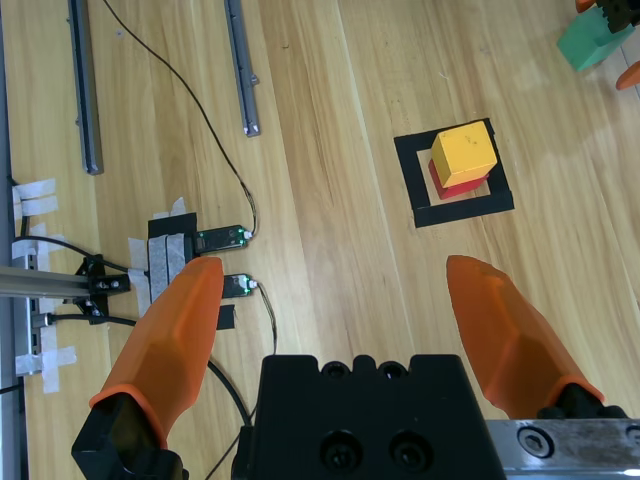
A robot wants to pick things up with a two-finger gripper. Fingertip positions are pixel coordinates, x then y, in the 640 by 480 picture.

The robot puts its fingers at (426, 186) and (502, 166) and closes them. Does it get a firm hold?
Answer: Yes

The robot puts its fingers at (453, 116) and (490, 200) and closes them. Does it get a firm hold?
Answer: Yes

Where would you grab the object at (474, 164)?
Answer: [[418, 171], [500, 154]]

